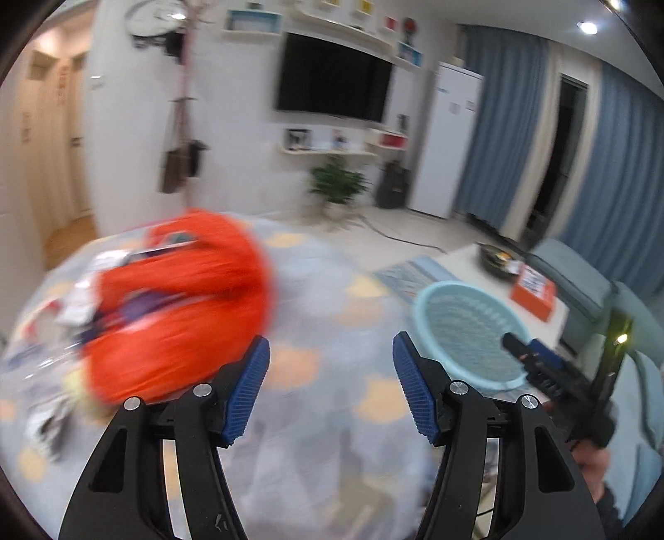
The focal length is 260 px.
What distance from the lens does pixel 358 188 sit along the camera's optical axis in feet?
6.767

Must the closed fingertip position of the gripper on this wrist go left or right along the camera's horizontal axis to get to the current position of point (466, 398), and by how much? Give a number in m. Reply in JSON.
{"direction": "right", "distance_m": 0.044}

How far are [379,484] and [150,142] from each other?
188.4 cm

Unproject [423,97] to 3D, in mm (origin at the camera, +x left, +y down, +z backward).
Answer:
(-978, -1917, -2173)

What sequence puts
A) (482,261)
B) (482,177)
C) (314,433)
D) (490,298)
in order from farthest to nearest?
(482,177), (482,261), (490,298), (314,433)

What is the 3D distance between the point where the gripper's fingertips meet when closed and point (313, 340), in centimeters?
12.7

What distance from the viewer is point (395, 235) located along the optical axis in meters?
2.166

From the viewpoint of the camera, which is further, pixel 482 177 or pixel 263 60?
pixel 482 177

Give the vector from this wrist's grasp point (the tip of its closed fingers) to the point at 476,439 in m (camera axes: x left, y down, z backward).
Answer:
(-0.040, 0.011, 0.079)

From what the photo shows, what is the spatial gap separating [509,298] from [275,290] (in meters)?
1.054

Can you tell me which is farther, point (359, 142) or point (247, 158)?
point (359, 142)

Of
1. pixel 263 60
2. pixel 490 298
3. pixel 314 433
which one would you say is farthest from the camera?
pixel 263 60

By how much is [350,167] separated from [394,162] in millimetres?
560

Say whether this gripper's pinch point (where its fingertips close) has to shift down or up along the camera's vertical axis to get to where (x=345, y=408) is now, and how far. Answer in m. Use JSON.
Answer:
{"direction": "down", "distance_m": 0.080}

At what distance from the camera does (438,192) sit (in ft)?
8.194

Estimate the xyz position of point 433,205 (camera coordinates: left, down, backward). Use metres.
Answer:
(-1.091, -0.752, -2.594)

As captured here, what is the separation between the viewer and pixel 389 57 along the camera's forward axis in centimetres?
169.0

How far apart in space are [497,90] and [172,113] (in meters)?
3.043

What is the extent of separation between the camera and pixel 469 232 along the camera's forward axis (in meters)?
2.544

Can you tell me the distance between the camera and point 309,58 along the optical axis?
1.361 meters

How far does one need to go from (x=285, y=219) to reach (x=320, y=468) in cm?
207.9

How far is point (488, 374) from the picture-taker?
42.6cm

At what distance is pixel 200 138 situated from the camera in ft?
4.486

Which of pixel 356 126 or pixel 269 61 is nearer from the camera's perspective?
pixel 269 61

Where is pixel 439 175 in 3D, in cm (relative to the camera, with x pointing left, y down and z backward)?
(-111.5, -104.2, -238.6)

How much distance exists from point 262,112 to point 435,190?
1.892 metres

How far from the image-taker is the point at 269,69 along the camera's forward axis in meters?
1.327
